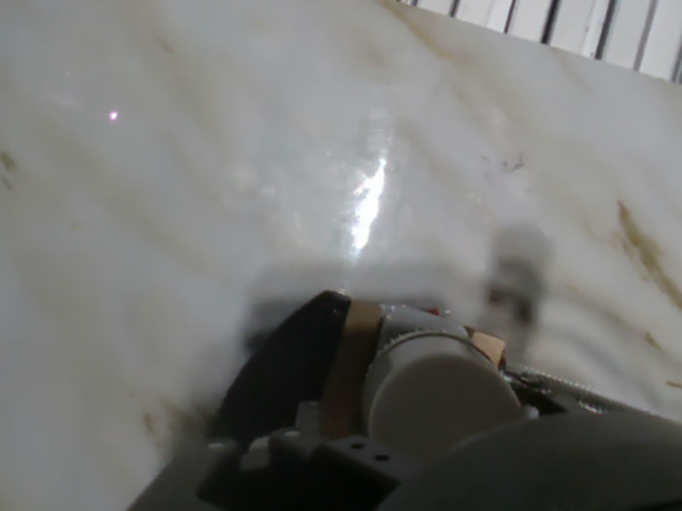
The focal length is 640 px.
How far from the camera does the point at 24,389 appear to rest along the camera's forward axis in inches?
11.91

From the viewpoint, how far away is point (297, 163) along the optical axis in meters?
0.308

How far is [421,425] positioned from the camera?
0.192m

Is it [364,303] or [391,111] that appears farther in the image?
[391,111]

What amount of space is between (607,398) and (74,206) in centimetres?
26.9

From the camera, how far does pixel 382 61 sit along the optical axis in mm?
309

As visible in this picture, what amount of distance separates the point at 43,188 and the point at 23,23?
7.8cm

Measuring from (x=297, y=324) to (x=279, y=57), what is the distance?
0.419 feet

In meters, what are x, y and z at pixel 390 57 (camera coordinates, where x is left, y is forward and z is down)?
(-0.023, 0.310, -0.095)

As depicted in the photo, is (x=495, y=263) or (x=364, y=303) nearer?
(x=364, y=303)

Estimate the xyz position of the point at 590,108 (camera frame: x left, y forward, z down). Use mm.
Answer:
(-119, 314, -70)

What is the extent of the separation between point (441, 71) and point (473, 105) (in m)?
0.023

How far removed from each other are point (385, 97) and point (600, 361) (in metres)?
0.164

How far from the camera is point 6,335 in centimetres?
30.2

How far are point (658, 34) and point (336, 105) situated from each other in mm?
159

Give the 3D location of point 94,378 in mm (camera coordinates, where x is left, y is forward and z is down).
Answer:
(118, 304, 59)

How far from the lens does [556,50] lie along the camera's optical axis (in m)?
0.313

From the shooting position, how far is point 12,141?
0.300m

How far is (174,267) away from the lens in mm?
306

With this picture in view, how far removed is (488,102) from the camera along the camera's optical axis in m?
0.312
